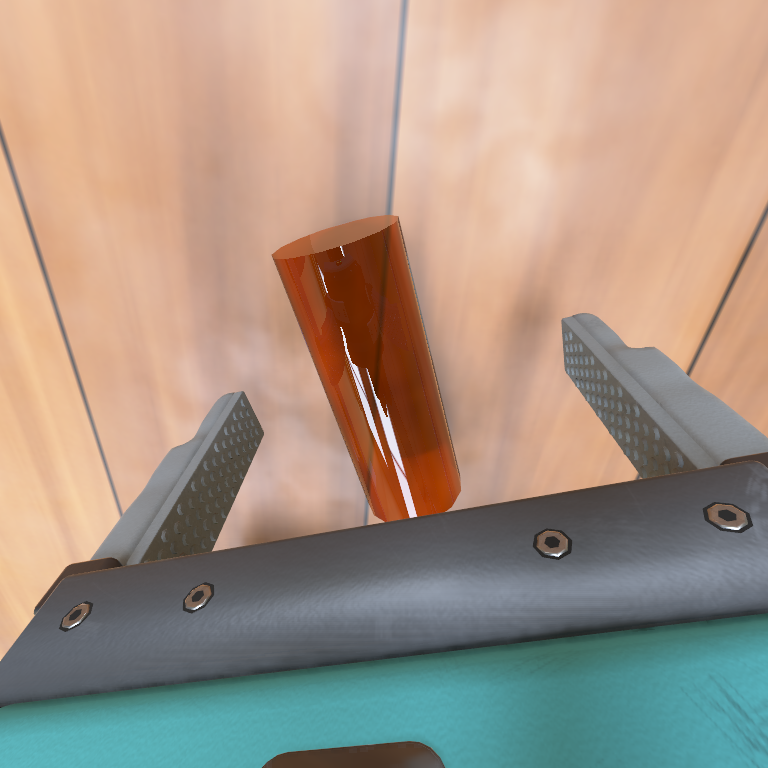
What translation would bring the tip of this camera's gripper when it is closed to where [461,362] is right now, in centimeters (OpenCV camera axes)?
(2.7, -0.8, 2.9)

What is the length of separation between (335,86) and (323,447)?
142 millimetres

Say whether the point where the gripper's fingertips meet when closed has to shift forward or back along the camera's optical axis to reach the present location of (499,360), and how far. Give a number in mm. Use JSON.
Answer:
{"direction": "forward", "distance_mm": 28}

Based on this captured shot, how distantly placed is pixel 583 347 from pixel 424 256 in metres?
0.067

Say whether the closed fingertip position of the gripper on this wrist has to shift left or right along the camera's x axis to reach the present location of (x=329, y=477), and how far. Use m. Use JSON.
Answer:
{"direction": "left", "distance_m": 0.033}

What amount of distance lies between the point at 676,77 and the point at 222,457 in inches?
7.10

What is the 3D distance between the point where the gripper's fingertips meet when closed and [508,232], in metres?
0.066

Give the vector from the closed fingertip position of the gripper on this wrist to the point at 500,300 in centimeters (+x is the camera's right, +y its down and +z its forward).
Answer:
(3.9, -3.1, 1.6)

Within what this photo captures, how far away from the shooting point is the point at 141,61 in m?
0.133

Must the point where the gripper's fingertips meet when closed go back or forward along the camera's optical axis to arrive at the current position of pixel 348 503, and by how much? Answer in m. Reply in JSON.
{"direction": "forward", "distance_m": 0.071}

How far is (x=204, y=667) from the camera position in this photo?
0.054 meters

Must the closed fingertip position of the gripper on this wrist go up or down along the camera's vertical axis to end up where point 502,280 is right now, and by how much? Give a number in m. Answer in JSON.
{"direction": "up", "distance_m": 0.038}

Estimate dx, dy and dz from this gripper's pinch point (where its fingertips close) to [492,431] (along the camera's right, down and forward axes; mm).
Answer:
(44, 23, 47)

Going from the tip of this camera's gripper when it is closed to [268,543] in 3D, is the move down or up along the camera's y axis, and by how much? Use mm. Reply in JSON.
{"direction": "down", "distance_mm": 27}

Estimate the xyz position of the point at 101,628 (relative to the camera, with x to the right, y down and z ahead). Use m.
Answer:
(-0.041, 0.036, 0.063)

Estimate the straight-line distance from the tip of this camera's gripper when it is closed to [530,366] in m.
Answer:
0.063

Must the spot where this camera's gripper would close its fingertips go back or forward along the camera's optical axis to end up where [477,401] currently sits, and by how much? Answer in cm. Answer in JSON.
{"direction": "forward", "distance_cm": 3.9}

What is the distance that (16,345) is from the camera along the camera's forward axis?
0.183 m

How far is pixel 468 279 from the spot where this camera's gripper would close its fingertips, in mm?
48

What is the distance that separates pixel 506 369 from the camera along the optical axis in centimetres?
18.3
